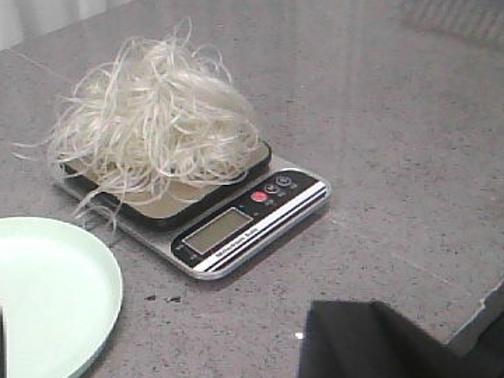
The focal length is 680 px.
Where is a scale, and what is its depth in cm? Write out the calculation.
Position in the image: (209, 230)
Edge pixels: (142, 241), (326, 183)
Span in the image = sqrt((326 - 142)**2 + (241 - 183)**2) = 193 px
Physical span ~ 15.3 cm
Depth = focal length * physical span / span in the image = 680 * 15.3 / 193 = 53.9 cm
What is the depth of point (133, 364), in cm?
43.1
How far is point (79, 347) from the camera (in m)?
0.44
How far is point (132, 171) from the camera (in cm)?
54.4
